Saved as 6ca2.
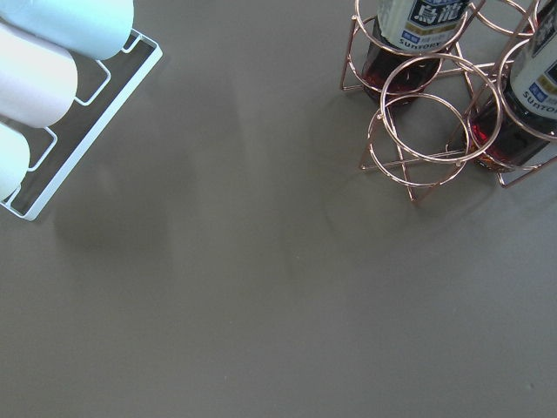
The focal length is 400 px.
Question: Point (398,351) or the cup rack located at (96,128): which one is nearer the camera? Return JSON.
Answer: {"estimate": "point (398,351)"}

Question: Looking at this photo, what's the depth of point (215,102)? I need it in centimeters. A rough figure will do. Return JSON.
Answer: {"estimate_cm": 43}

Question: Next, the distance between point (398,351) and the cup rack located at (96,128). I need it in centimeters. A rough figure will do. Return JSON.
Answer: {"estimate_cm": 37}

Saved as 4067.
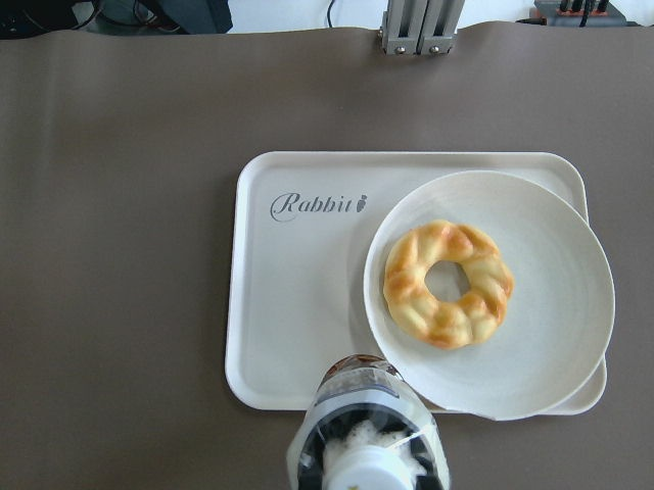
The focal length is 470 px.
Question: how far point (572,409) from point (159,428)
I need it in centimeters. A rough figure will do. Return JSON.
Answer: {"estimate_cm": 34}

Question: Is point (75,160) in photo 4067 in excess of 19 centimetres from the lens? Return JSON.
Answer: {"estimate": true}

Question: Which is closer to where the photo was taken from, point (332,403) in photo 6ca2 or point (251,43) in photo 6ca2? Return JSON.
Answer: {"estimate": "point (332,403) in photo 6ca2"}

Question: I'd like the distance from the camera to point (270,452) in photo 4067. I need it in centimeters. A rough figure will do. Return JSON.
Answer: {"estimate_cm": 38}

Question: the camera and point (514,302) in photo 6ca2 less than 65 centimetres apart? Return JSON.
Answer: {"estimate": true}

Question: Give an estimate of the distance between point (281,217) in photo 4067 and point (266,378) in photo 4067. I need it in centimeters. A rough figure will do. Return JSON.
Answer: {"estimate_cm": 14}

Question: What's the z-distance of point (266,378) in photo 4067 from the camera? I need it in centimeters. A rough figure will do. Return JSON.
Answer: {"estimate_cm": 40}

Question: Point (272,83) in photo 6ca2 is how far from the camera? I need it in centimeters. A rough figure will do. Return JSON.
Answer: {"estimate_cm": 43}

